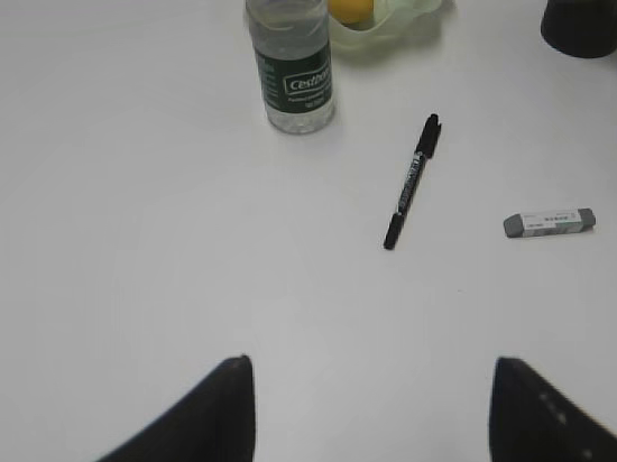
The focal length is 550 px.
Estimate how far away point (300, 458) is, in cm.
32.4
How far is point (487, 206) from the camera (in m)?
0.428
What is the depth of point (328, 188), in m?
0.436
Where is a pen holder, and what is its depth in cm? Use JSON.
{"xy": [585, 28], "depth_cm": 50.7}
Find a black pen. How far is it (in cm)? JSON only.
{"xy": [432, 129], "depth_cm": 46.2}
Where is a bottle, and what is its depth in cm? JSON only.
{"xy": [287, 28], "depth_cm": 38.8}
